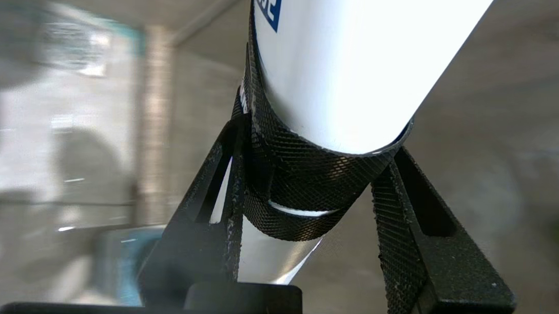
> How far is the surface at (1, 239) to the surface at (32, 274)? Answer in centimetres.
7.4 cm
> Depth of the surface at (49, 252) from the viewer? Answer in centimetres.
55.6 cm
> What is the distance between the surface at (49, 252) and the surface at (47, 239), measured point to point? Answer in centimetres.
2.2 cm
